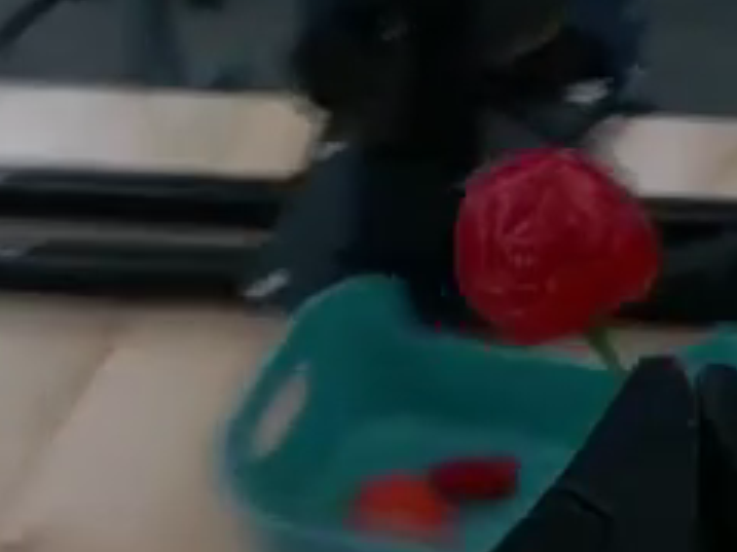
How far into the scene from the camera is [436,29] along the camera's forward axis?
0.34 m

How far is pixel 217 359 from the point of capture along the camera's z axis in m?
0.42

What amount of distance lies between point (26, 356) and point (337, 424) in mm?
143

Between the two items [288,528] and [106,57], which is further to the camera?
[106,57]

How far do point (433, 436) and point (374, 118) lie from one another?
117 mm

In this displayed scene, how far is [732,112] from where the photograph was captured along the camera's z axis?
236.3cm

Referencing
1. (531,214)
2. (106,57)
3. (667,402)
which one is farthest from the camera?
(106,57)

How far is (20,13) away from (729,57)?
2.01 metres

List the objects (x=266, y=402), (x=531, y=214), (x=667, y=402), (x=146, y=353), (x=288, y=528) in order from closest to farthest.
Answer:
(x=667, y=402) < (x=531, y=214) < (x=288, y=528) < (x=266, y=402) < (x=146, y=353)

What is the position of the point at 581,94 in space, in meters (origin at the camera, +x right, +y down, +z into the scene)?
(0.117, -0.100, 0.538)

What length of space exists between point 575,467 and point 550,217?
0.197 ft

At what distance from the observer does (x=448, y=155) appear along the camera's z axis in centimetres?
38.7

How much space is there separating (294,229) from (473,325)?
9.3 cm

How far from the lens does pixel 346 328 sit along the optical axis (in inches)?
13.70

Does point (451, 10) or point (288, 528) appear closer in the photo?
point (288, 528)

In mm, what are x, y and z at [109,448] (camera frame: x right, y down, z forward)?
(-88, 61, 382)

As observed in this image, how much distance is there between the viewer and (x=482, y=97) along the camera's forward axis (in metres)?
0.38

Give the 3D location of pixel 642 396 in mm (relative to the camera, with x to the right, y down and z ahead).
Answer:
(26, 12, 93)

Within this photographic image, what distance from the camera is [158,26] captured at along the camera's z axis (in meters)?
2.20

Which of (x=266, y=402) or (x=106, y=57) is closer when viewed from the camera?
(x=266, y=402)

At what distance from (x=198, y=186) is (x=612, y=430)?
422 mm

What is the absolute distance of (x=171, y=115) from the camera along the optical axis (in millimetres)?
586

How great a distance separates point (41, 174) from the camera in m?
0.50
